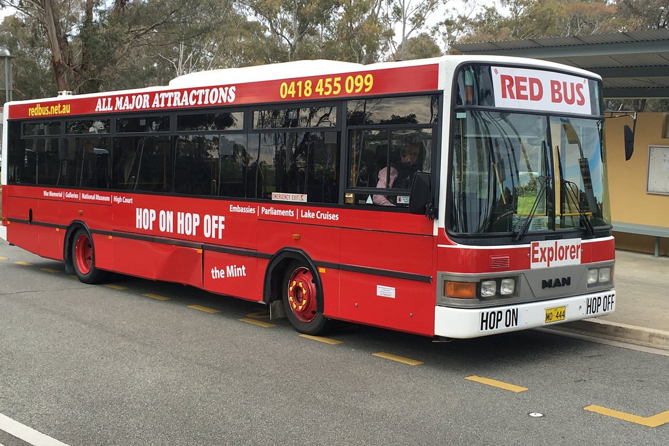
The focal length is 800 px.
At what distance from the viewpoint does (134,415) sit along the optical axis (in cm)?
591

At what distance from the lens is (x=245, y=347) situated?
819 cm

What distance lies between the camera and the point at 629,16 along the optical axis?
46.8 m

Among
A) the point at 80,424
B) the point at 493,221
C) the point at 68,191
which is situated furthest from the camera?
the point at 68,191

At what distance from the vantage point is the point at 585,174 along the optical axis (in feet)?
25.8

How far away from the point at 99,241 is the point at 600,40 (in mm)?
8323

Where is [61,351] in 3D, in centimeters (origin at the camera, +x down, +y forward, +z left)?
(126, 784, 267)

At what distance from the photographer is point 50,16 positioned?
27.8 metres

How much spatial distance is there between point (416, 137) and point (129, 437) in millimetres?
3665

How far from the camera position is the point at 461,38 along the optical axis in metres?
49.5

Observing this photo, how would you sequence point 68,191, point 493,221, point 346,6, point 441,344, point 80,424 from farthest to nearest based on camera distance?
point 346,6 > point 68,191 > point 441,344 > point 493,221 > point 80,424

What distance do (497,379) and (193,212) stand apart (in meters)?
4.85

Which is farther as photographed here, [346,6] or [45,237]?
[346,6]

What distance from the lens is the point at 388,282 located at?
767 cm

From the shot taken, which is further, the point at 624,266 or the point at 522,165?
the point at 624,266

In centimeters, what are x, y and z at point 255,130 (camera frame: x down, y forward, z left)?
(-108, 928, 92)

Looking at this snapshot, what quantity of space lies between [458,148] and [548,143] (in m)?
1.07

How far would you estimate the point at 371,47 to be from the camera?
45708 mm

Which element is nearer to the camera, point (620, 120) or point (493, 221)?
point (493, 221)

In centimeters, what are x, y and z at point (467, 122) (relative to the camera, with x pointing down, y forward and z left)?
(-89, 706, -119)

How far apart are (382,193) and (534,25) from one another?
4329 centimetres

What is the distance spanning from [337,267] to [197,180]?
2858 mm

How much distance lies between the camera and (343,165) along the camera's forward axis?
811 cm
